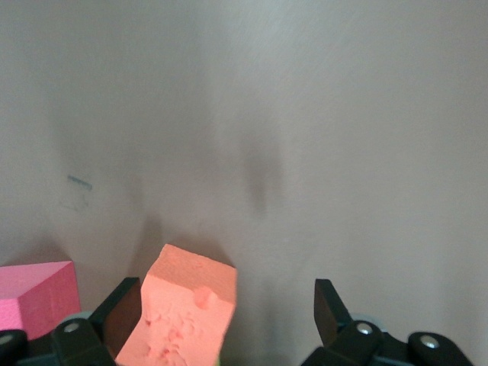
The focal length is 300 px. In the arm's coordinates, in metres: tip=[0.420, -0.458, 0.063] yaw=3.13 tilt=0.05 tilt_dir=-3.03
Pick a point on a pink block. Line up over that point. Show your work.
Pink block: at (38, 293)
Where the gripper would land: (229, 256)
Gap right in the picture: about -0.124 m
Gap up in the picture: about -0.007 m
Picture right, in the arm's axes = (cos(yaw), sin(yaw)) = (cos(3.13), sin(3.13)) = (-1.000, 0.012)
Picture up, in the arm's axes = (-sin(yaw), cos(yaw)) = (-0.012, -1.000)
Move = gap right * picture right + gap up * picture up = -0.124 * (-1.000, 0.012) + (-0.007) * (-0.012, -1.000) = (0.124, 0.006) m
Target = tip + move = (0.420, -0.458) + (0.124, 0.006) = (0.544, -0.452) m
Length of the move = sqrt(0.124^2 + 0.006^2) = 0.124 m
Already lined up (within 0.02 m)? 0.124 >= 0.02, so no
